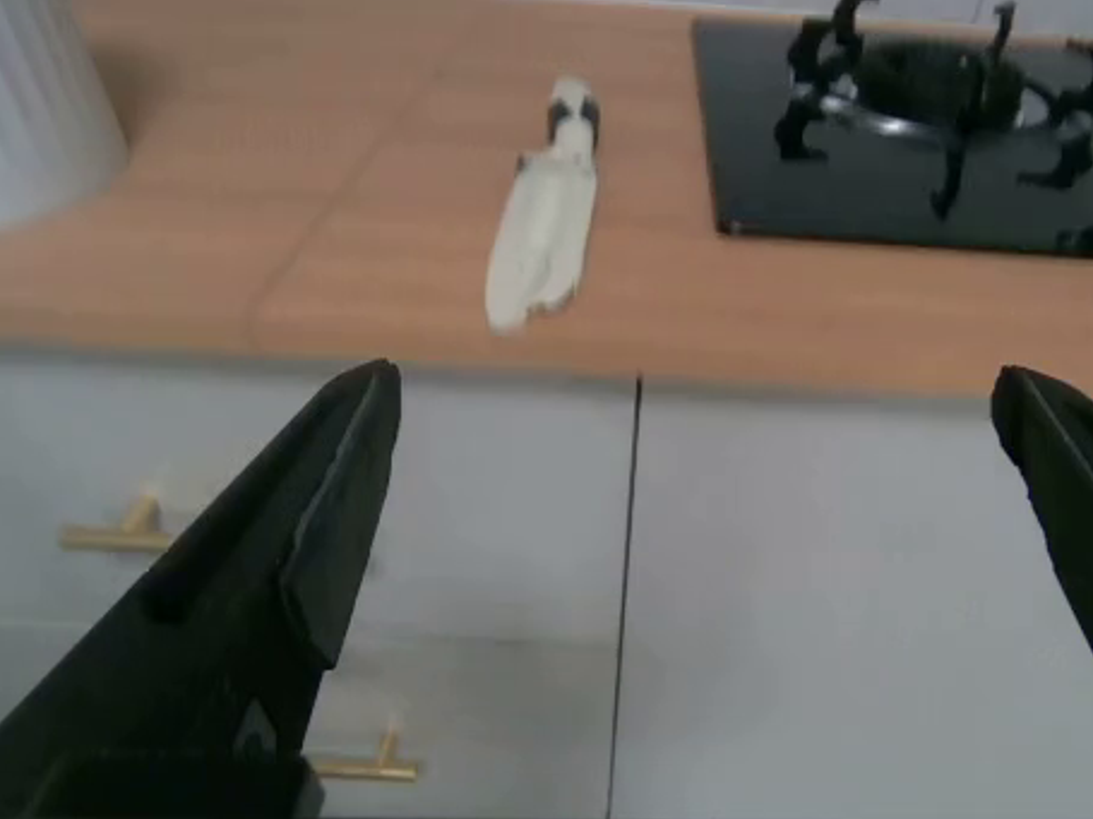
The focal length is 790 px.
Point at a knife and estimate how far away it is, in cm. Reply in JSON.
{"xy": [546, 205], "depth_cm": 35.3}
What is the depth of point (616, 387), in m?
0.303
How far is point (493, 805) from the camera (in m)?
0.576
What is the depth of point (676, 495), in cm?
34.7
